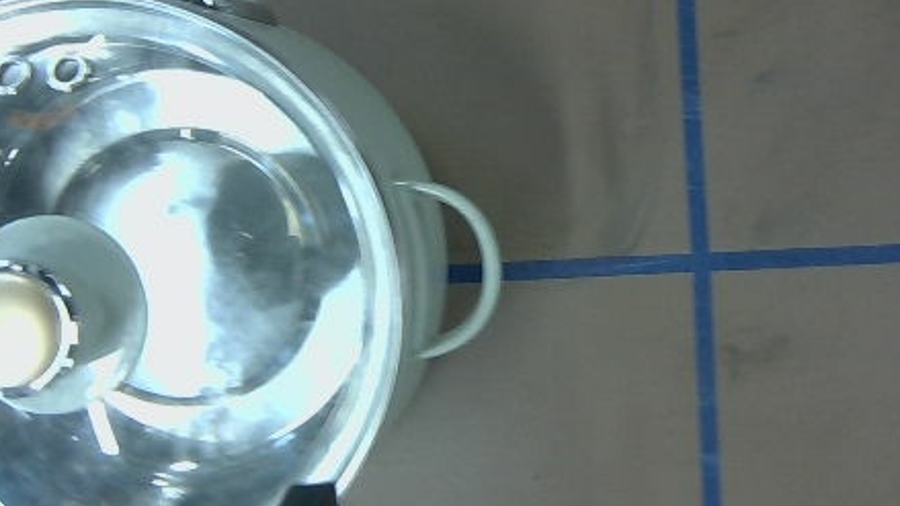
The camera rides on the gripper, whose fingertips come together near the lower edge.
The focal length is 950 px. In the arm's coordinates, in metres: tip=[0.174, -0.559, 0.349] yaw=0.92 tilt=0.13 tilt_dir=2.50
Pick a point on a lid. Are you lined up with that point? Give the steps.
Lid: pixel (80, 371)
Spot straight below the gripper: (579, 279)
Offset right in the picture ≈ -0.178 m
Offset up in the picture ≈ -0.010 m
Picture right, in the arm's axes = (cos(yaw), sin(yaw)) = (cos(0.92), sin(0.92)) = (0.606, 0.796)
Picture up, in the arm's axes = (-sin(yaw), cos(yaw)) = (-0.796, 0.606)
Move = offset right * picture right + offset up * picture up = -0.178 * (0.606, 0.796) + (-0.010) * (-0.796, 0.606) = (-0.100, -0.148) m
New position = tip + move = (0.174, -0.559) + (-0.100, -0.148) = (0.074, -0.707) m
Length of the move = sqrt((-0.100)^2 + (-0.148)^2) = 0.179 m
Lined up (within 0.02 m)? 0.179 >= 0.02, so no
